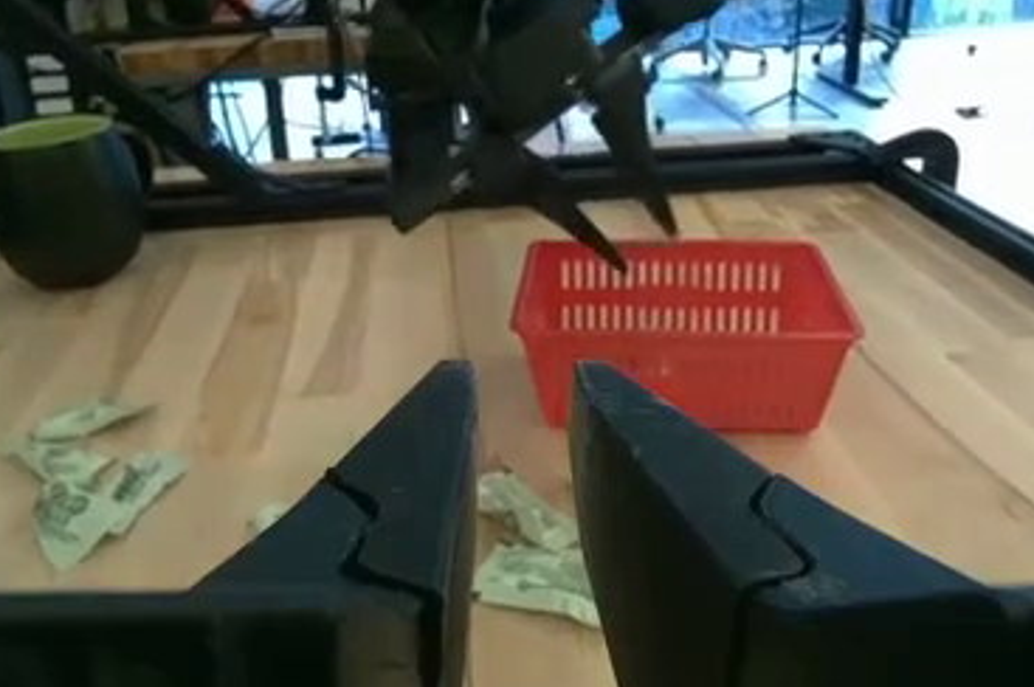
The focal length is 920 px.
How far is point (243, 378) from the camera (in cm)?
50.2
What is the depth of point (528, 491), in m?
0.38
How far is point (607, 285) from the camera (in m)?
0.51
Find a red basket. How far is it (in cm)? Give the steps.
Position in the image: (731, 342)
Edges: (519, 336), (860, 336)
Apparent size = 860 − 519 = 341 px
Actual size ≈ 14.4 cm
Distance from the camera = focal length × actual size / apparent size = 920 × 14.4 / 341 = 38.9 cm
